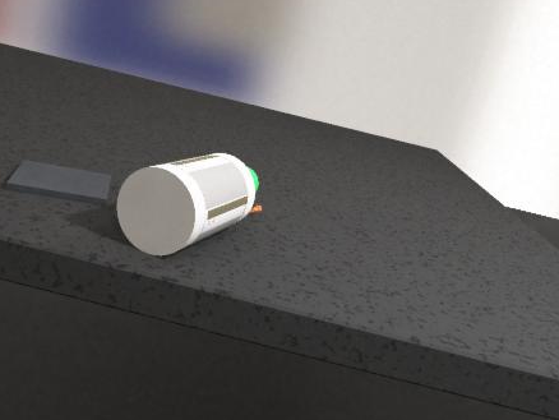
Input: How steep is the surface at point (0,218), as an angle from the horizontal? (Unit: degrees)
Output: 0°
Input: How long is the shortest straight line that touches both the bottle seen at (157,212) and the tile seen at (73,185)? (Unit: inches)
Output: 1.9 inches
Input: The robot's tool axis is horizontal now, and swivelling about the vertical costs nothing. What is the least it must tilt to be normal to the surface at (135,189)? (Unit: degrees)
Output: 0°
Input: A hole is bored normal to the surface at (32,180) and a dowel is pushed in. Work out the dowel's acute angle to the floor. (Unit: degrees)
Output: 89°
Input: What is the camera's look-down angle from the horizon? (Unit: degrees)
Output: 15°
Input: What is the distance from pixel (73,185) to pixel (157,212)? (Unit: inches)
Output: 5.2 inches
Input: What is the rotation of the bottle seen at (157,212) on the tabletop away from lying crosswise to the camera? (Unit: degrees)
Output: 70°
